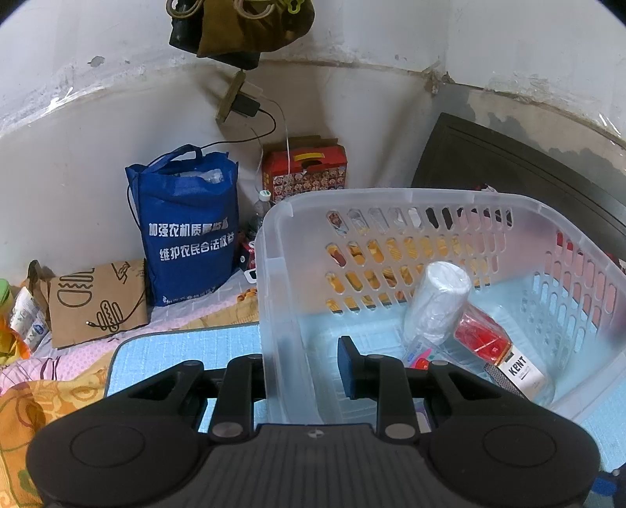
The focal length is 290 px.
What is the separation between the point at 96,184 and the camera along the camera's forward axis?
0.531m

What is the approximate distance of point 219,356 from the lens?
0.791 feet

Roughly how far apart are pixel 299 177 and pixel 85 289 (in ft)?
2.218

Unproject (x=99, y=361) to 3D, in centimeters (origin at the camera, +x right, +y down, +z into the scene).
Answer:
(-44.6, 17.4, 47.0)

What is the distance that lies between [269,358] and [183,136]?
2.253 ft

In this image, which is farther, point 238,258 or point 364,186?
point 364,186

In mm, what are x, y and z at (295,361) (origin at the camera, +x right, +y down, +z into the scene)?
(-7, 32, 110)

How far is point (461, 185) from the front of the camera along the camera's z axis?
93.4cm

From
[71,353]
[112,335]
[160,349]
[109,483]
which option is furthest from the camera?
[112,335]

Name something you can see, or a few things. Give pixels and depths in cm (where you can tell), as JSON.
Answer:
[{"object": "brown paper bag", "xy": [98, 301], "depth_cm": 60.2}, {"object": "red carton", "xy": [305, 172], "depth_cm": 80.0}, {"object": "blue tote bag", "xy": [187, 226], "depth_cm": 59.3}, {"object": "red packet", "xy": [481, 335], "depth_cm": 21.5}, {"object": "white roll", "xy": [438, 301], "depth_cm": 19.5}, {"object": "light blue mat", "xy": [187, 356]}]

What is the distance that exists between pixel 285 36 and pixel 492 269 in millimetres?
524

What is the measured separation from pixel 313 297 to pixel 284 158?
2.092 ft

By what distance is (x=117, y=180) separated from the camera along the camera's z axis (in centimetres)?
56.1

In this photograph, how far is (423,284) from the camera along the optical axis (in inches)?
8.06

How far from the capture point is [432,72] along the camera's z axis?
0.846 meters

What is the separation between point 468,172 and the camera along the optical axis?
90.1cm

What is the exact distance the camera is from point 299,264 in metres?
0.212

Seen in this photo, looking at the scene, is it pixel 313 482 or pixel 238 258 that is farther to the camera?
pixel 238 258
